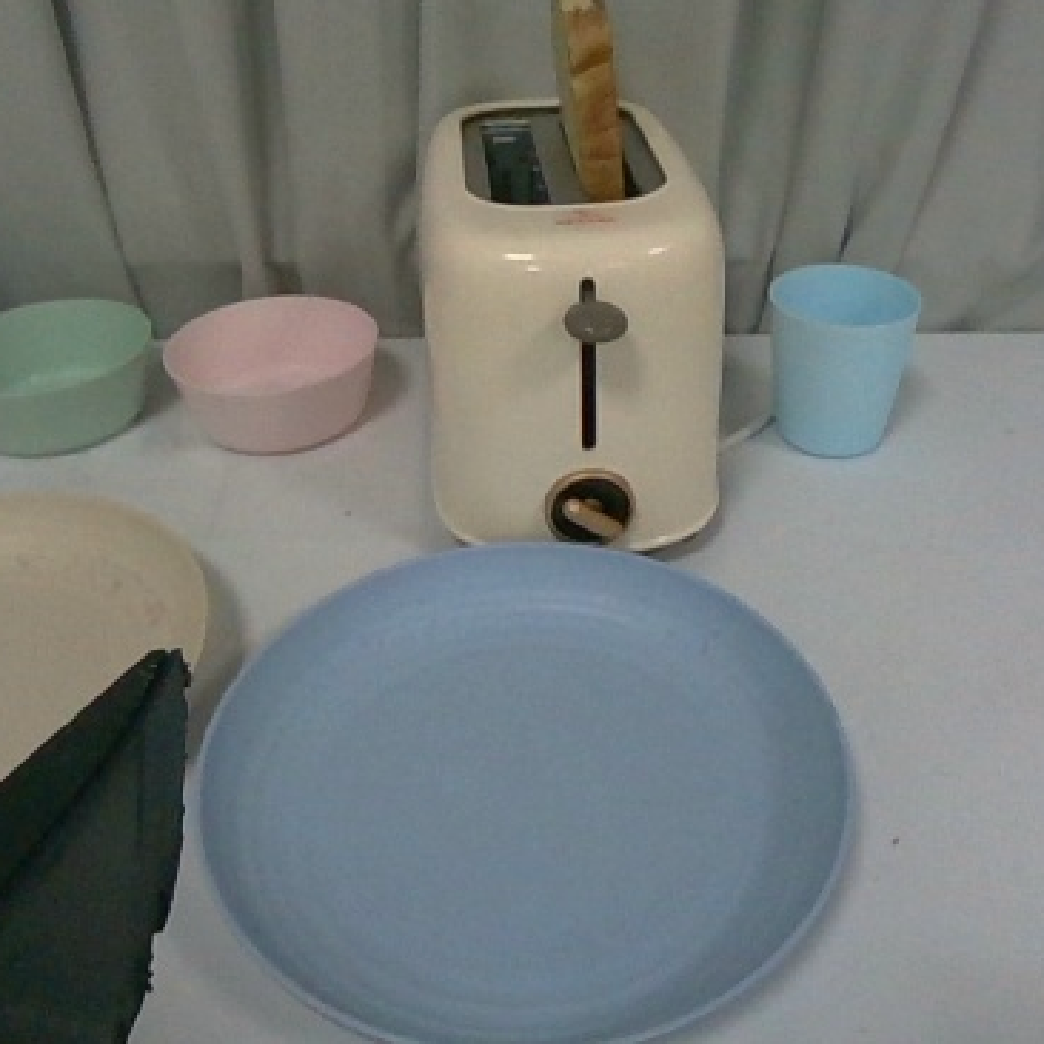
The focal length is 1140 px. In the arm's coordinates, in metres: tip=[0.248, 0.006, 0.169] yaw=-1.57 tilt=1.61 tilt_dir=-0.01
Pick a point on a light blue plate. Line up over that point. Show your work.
Light blue plate: pixel (526, 794)
Spot straight below the gripper: below the image
Gap right in the image ≈ -0.010 m
Gap up in the image ≈ 0.217 m
Image right, in the arm's axes = (cos(yaw), sin(yaw)) = (cos(-1.57), sin(-1.57)) = (0.001, -1.000)
Image up, in the arm's axes = (-sin(yaw), cos(yaw)) = (1.000, 0.001)
Move = gap right · image right + gap up · image up = -0.010 · (0.001, -1.000) + 0.217 · (1.000, 0.001) = (0.217, 0.010) m
Target = tip + move = (0.248, 0.006) + (0.217, 0.010) = (0.465, 0.016) m
Length of the move = √(0.217² + 0.010²) = 0.217 m
Lined up before moving (within 0.02 m)? 0.217 ≥ 0.02, so no
